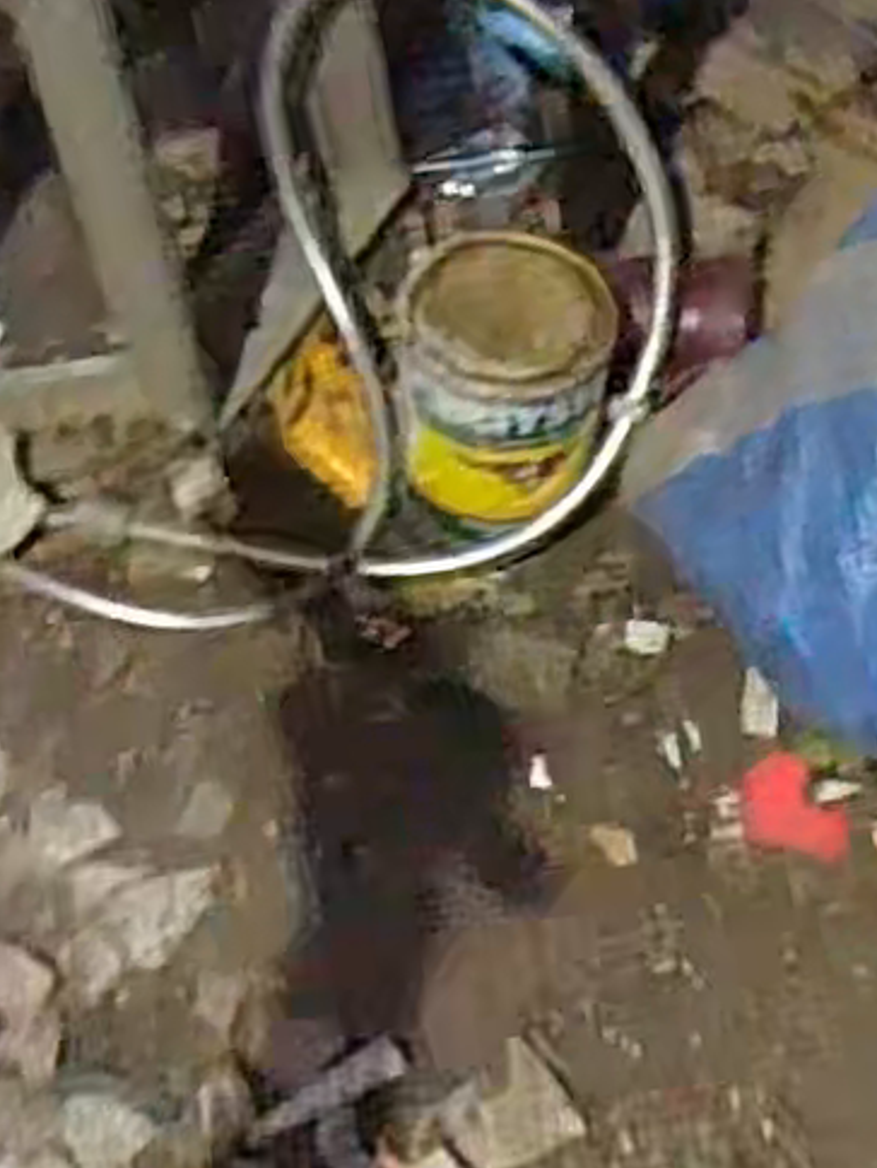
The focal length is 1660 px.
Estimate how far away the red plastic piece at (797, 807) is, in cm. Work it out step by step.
Opposite edges: (740, 816), (847, 816)
True size ≈ 5.3 cm
Apparent size = 847 − 740 = 107 px
Depth = focal length × true size ÷ apparent size = 1660 × 5.3 ÷ 107 = 82.2 cm
